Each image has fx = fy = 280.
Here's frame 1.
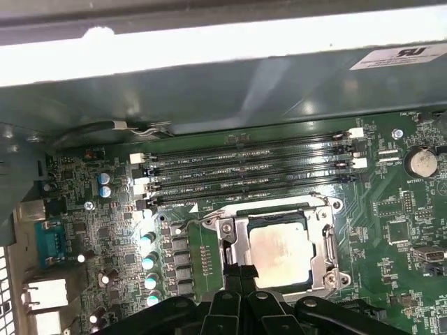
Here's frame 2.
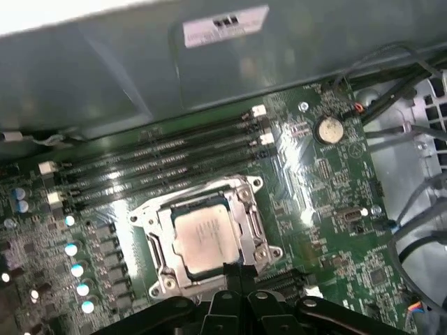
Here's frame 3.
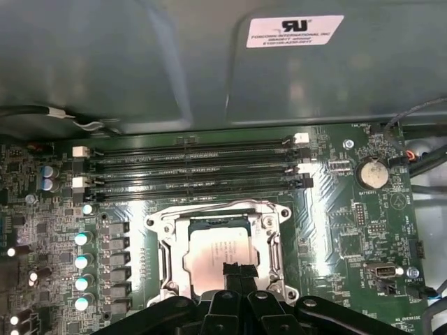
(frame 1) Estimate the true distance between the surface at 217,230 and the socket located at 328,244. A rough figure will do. About 8 cm.
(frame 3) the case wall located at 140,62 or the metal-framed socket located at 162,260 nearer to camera The case wall.
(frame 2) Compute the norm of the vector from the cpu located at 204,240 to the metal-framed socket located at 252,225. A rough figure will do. About 4 cm.
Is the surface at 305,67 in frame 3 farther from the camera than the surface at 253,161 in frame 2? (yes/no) No.
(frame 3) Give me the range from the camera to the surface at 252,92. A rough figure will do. About 15 cm.
